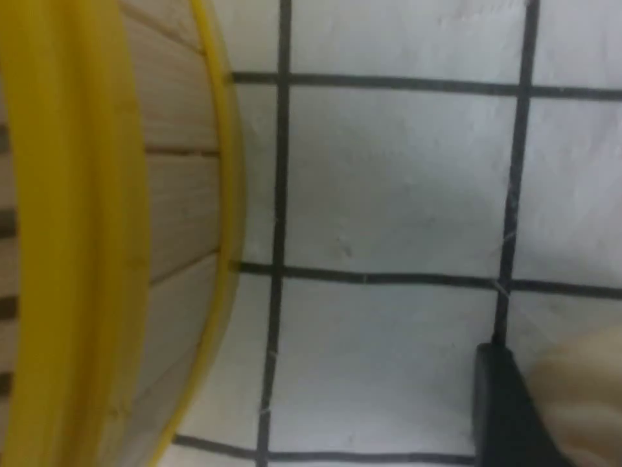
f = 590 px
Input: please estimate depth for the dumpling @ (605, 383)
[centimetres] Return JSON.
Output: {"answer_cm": 10.4}
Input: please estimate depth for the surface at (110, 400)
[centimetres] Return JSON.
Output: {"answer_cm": 7.1}
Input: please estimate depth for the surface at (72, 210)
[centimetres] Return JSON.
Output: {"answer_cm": 6.2}
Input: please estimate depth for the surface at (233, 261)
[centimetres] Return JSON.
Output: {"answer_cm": 12.0}
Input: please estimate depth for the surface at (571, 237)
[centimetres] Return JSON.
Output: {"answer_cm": 11.7}
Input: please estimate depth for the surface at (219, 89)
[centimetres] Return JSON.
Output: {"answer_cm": 11.1}
